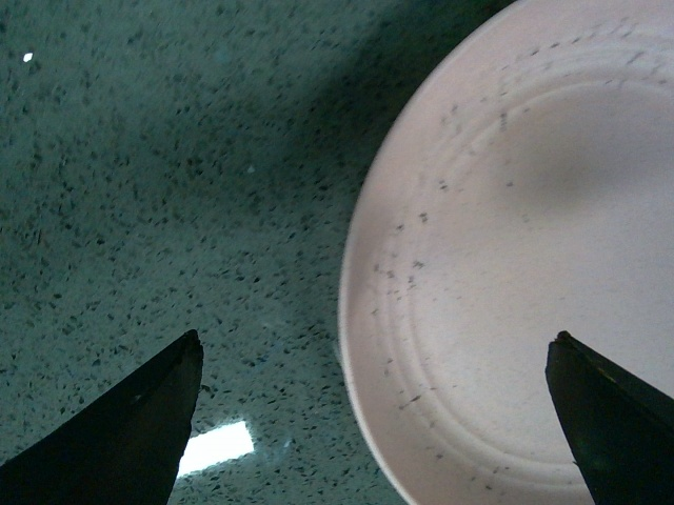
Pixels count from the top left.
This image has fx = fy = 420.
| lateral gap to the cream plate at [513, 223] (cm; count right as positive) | 6.0 |
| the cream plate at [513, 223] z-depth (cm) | 16.4 |
